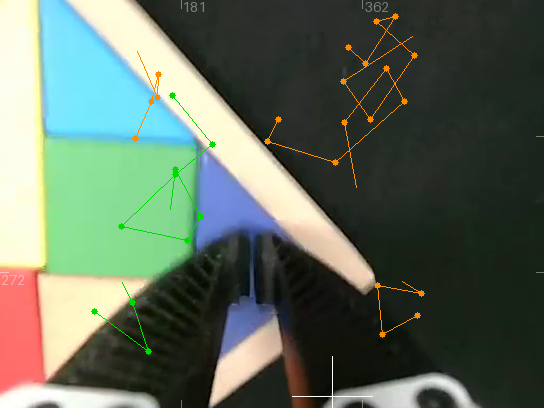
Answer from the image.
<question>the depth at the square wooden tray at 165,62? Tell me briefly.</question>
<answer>11.5 centimetres.</answer>
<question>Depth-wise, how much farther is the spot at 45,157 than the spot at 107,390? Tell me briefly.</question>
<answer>4.0 centimetres more distance.</answer>
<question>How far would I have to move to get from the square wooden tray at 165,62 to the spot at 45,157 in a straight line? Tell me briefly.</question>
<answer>Around 3.8 centimetres, point to point.</answer>
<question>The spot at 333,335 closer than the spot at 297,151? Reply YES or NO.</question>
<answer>YES</answer>
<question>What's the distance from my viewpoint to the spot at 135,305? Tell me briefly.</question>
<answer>10.1 centimetres, roughly.</answer>
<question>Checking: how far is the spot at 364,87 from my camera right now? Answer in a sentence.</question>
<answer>I'd estimate 12.5 centimetres.</answer>
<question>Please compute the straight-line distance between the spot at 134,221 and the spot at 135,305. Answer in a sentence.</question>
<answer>It comes to 3.3 centimetres.</answer>
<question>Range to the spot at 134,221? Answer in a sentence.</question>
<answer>The depth is 12.9 centimetres.</answer>
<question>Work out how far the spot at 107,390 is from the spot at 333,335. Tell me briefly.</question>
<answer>Around 4.1 centimetres.</answer>
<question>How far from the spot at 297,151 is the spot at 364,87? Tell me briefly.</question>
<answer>About 2.4 centimetres apart.</answer>
